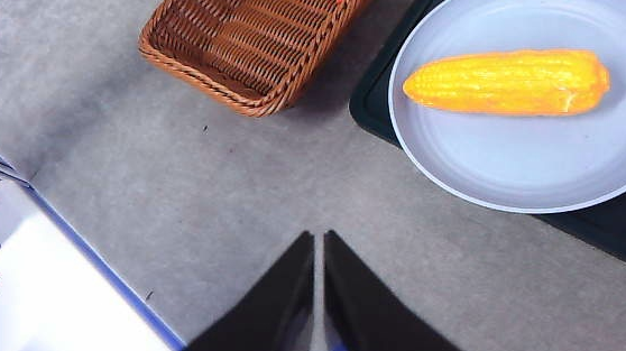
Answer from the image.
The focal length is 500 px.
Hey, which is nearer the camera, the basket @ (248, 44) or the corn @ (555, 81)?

Going with the corn.

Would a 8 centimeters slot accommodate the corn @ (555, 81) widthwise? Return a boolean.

True

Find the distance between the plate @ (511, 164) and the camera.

36.2 centimeters.

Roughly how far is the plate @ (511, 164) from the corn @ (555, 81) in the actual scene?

They're about 6.7 centimeters apart.

